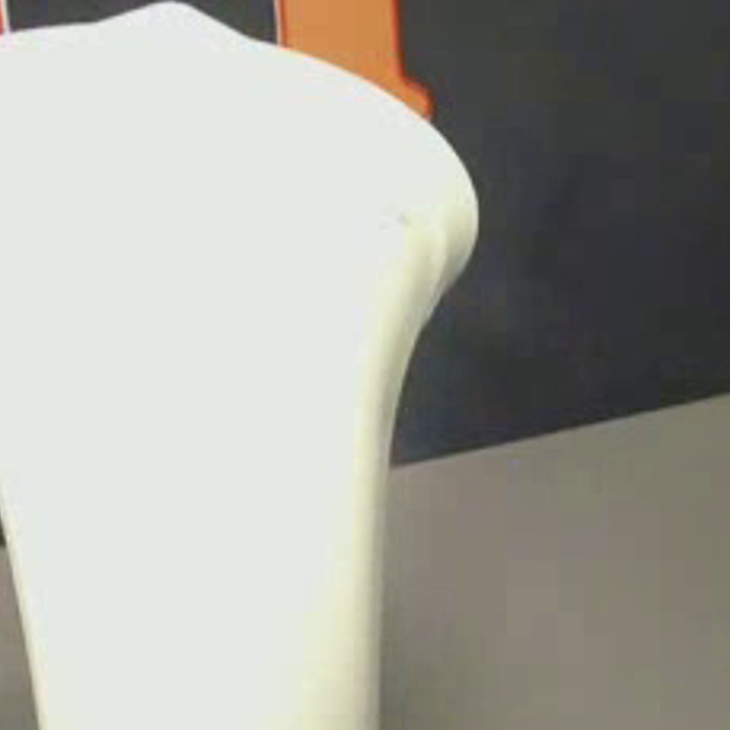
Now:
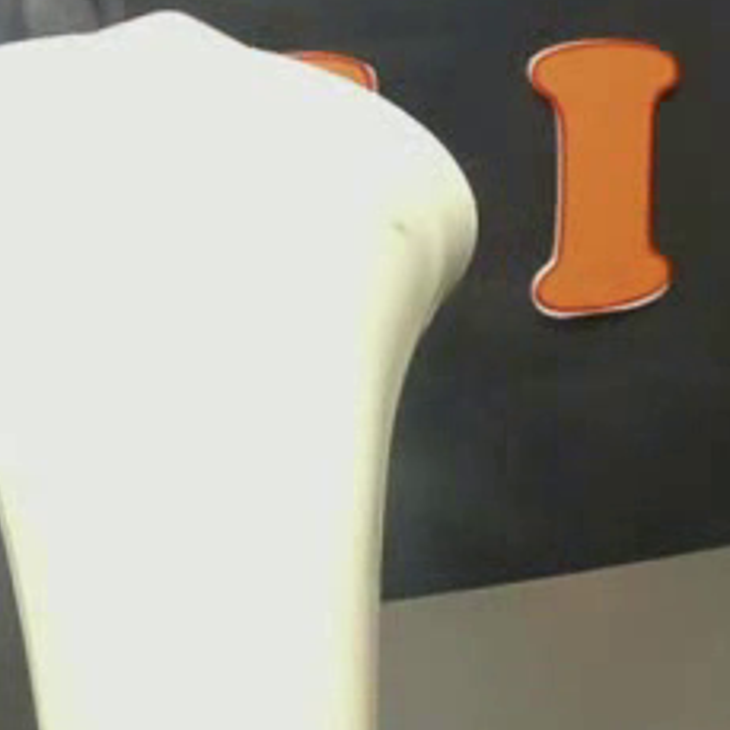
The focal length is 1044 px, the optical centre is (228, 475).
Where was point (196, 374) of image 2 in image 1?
moved
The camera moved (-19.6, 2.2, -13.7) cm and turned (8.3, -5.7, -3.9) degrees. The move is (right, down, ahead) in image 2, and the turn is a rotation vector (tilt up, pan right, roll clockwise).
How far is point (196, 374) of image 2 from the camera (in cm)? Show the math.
Match in image 1: it moved, so can't triangulate
Depth ≈ 10.8 cm
